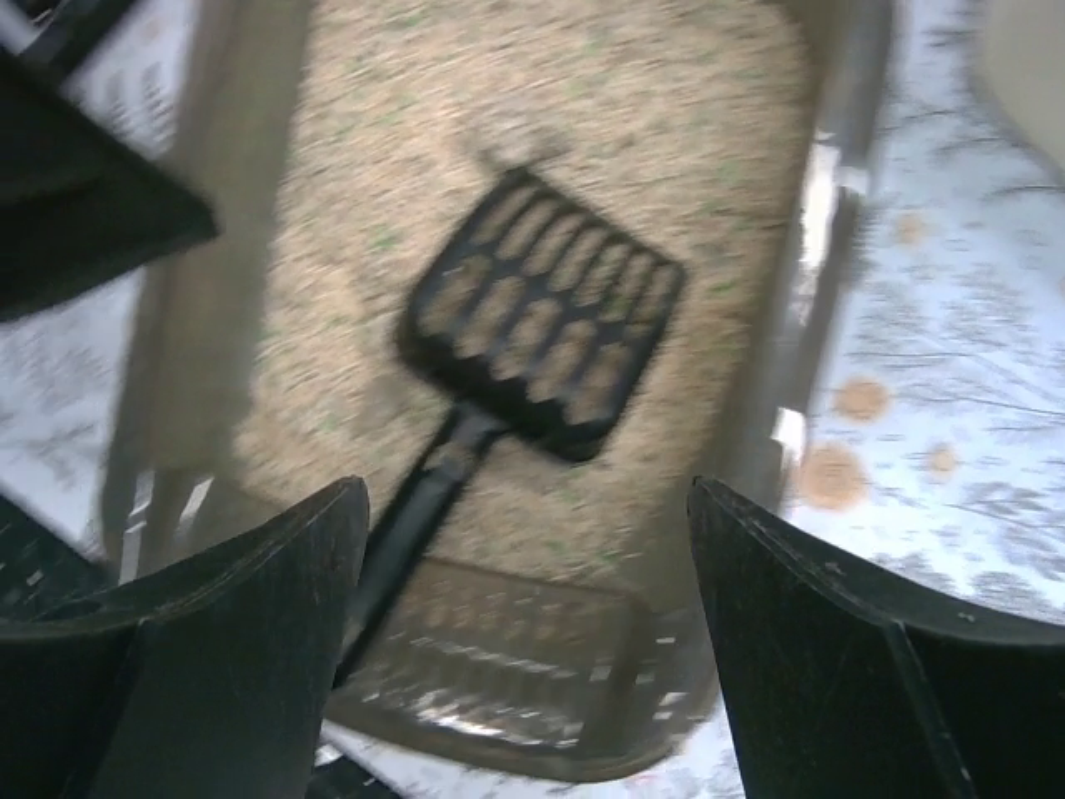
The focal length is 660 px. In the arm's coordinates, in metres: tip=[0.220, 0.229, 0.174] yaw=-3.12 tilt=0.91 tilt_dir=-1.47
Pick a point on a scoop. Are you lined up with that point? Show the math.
Scoop: pixel (538, 315)
Going straight down, the gripper lands at: (558, 464)
Error right in the image: about -0.008 m
Error up in the image: about 0.057 m
Image right, in the arm's axes = (cos(yaw), sin(yaw)) = (cos(-3.12), sin(-3.12)) = (-1.000, -0.022)
Image up, in the arm's axes = (-sin(yaw), cos(yaw)) = (0.022, -1.000)
Move = error right * image right + error up * image up = -0.008 * (-1.000, -0.022) + 0.057 * (0.022, -1.000) = (0.009, -0.057) m
Target = tip + move = (0.220, 0.229) + (0.009, -0.057) = (0.229, 0.172) m
Distance to move = sqrt(0.009^2 + (-0.057)^2) = 0.058 m
Lined up (within 0.02 m)? 0.058 >= 0.02, so no
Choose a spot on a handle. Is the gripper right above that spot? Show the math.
Handle: pixel (456, 450)
Going straight down, the gripper lands at: (558, 464)
Error right in the image: about -0.038 m
Error up in the image: about 0.006 m
Image right, in the arm's axes = (cos(yaw), sin(yaw)) = (cos(-3.12), sin(-3.12)) = (-1.000, -0.022)
Image up, in the arm's axes = (-sin(yaw), cos(yaw)) = (0.022, -1.000)
Move = error right * image right + error up * image up = -0.038 * (-1.000, -0.022) + 0.006 * (0.022, -1.000) = (0.038, -0.005) m
Target = tip + move = (0.220, 0.229) + (0.038, -0.005) = (0.258, 0.224) m
Distance to move = sqrt(0.038^2 + (-0.005)^2) = 0.038 m
Lined up (within 0.02 m)? 0.038 >= 0.02, so no
